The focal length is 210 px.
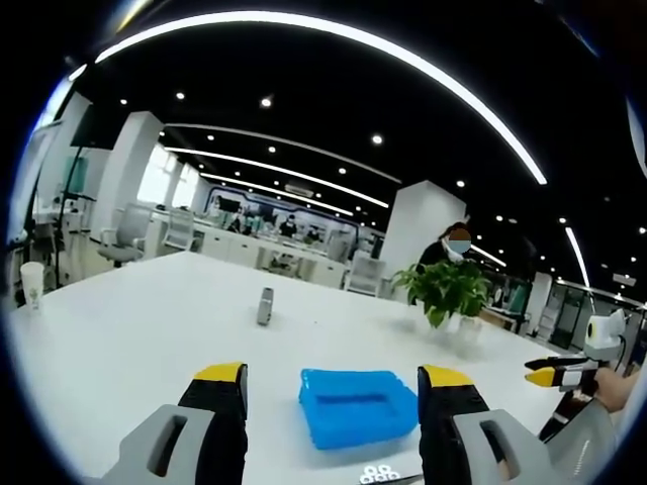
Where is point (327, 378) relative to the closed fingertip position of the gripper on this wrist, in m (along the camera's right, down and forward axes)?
(-0.016, 0.116, 0.176)

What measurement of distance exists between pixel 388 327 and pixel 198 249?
9.117ft

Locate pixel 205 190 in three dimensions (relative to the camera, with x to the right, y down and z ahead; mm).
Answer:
(-3947, -2241, 5353)

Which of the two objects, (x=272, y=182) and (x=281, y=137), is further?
(x=272, y=182)

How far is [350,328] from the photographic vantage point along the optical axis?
65.2cm

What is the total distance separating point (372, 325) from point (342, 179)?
187.74 inches

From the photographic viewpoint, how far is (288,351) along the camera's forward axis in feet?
1.359

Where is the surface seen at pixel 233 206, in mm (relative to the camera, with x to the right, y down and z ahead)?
(-2808, -1575, 5235)

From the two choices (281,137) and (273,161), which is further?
(273,161)

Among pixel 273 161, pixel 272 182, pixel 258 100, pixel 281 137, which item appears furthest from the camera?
pixel 272 182

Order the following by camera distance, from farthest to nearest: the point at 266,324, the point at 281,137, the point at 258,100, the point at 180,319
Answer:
the point at 281,137 → the point at 258,100 → the point at 266,324 → the point at 180,319

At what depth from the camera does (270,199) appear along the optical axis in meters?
5.413

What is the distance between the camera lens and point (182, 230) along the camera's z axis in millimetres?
2296

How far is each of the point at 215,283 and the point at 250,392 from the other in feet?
1.715

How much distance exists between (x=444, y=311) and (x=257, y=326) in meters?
0.600

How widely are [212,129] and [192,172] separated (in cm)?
271.0

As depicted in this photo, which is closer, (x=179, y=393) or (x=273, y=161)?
(x=179, y=393)

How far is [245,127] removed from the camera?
3.038 m

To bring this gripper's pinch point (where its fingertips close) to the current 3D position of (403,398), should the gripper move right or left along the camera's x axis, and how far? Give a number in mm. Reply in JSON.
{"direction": "right", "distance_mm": 108}

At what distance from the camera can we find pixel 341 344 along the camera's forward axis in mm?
523

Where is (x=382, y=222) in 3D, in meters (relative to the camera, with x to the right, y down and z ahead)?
(1.286, -1.105, 5.570)

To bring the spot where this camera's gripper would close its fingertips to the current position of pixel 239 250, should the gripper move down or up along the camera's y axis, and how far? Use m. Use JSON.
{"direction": "up", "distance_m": 0.234}

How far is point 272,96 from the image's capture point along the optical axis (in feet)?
7.136

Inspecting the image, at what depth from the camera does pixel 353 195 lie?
5398 mm

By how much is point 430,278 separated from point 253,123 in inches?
147.19

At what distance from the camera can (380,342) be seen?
601mm

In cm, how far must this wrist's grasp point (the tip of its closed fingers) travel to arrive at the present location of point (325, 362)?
33.4
